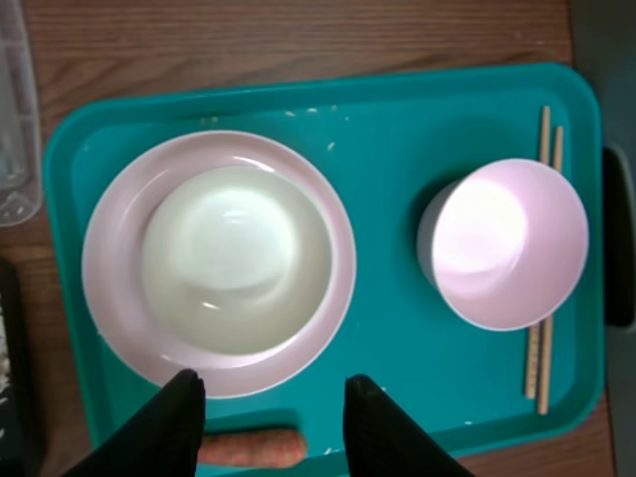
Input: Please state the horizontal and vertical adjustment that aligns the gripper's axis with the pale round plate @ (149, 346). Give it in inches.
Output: 3.5 inches left / 5.0 inches down
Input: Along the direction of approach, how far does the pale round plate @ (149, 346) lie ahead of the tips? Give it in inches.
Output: about 6.6 inches
